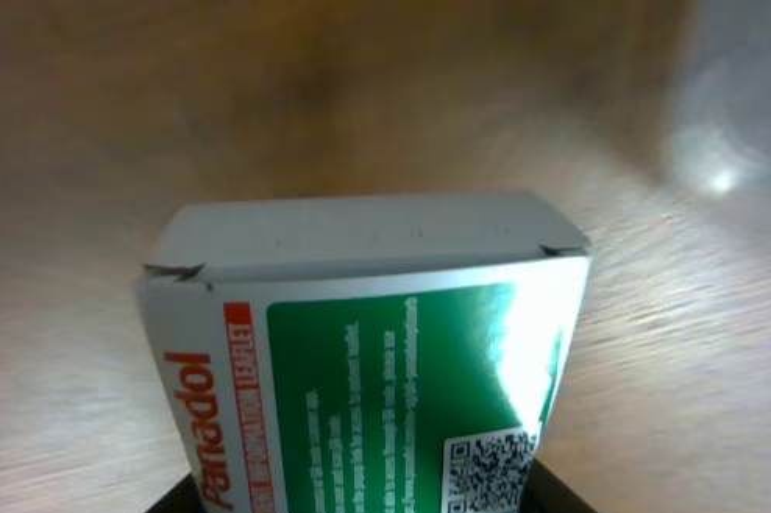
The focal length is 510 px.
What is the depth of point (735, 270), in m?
0.127
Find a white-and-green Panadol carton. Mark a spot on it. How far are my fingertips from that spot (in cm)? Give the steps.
Where the fingertips would meet: at (370, 461), depth ≈ 9.5 cm
White-and-green Panadol carton: at (361, 318), depth ≈ 5.5 cm
Forward = object depth - fingertip depth = 5.5 - 9.5 = -4.0 cm
Right of the fingertips ≈ -0.1 cm
Down from the fingertips ≈ -3.0 cm
Total distance = √(forward² + right² + down²) = √((-4.0)² + (-0.1)² + (-3.0)²) = 5.0 cm
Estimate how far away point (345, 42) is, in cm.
9.3
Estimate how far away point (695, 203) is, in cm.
11.7
